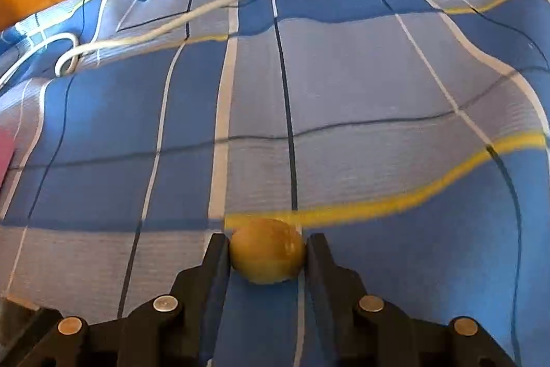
Edge to edge, how wide is the yellow-brown round fruit near [267, 256]? Answer in a sentence.
The width of the yellow-brown round fruit near [267, 256] is 2.7 centimetres.

Please identify which of the yellow-brown round fruit near [267, 256] and the bedspread near [378, 106] is nearest the camera. Answer in a sentence.
Comparing the yellow-brown round fruit near [267, 256] and the bedspread near [378, 106], the smaller distance from the camera belongs to the yellow-brown round fruit.

